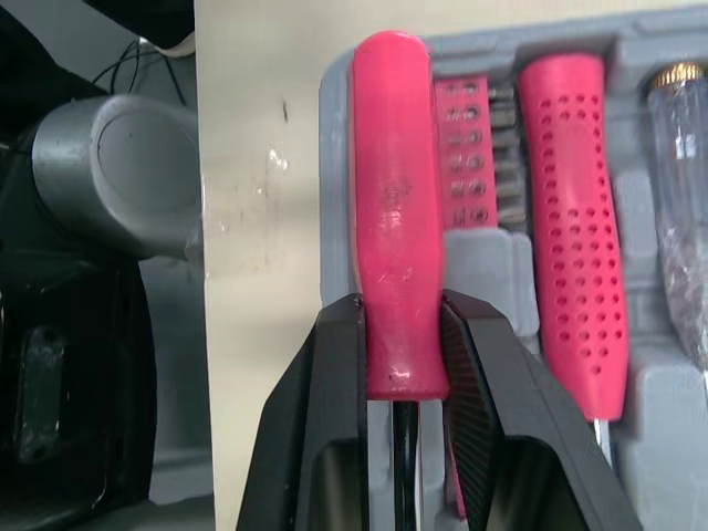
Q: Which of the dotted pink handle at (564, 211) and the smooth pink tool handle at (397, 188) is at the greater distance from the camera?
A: the dotted pink handle
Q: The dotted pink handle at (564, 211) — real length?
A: 10.3 centimetres
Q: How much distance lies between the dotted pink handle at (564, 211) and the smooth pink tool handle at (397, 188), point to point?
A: 5.5 centimetres
